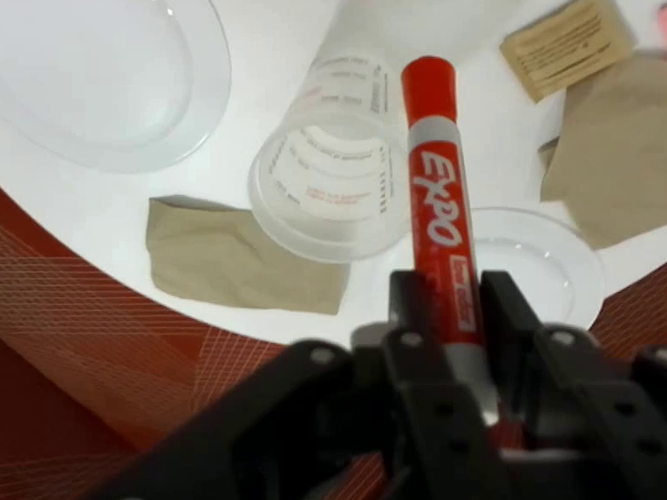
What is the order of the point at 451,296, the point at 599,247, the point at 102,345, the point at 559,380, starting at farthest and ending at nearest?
the point at 102,345, the point at 599,247, the point at 451,296, the point at 559,380

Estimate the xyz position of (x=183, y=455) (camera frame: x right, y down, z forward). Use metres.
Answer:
(-0.022, 0.031, 0.093)

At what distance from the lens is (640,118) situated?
0.40 metres

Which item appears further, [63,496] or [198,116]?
[63,496]

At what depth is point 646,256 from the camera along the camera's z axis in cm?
48.0

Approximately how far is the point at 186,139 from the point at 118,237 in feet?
0.42

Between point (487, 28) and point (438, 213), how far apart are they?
0.794ft

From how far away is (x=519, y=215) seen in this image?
0.47 meters

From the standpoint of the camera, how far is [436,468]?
8.4 centimetres

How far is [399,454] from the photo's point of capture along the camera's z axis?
0.335 ft

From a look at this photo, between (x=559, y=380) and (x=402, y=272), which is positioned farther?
(x=402, y=272)

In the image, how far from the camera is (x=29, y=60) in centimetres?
41.6

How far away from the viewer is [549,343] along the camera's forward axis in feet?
0.41

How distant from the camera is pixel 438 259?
16.6cm

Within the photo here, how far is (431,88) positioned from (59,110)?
0.33 meters

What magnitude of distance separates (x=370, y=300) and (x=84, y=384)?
0.82m

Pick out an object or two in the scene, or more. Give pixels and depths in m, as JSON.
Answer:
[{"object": "marker", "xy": [436, 198], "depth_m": 0.177}]

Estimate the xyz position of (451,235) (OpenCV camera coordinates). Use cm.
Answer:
(3.2, -0.4, 17.0)
